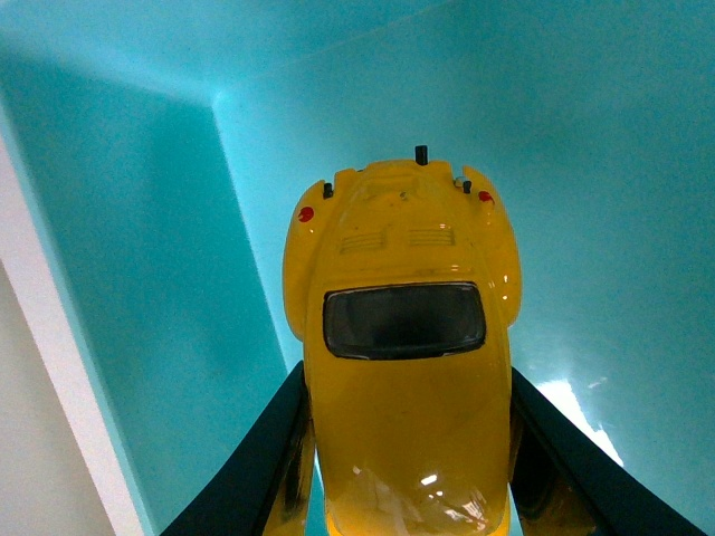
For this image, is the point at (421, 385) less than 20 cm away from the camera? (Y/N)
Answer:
Y
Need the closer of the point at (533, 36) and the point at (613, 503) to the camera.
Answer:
the point at (613, 503)
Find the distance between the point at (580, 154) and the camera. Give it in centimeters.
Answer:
about 18.5 cm
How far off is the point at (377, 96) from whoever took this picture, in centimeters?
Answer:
about 20.2 cm
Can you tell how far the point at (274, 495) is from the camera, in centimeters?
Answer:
about 6.4 cm
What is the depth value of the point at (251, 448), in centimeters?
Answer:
about 6.8 cm
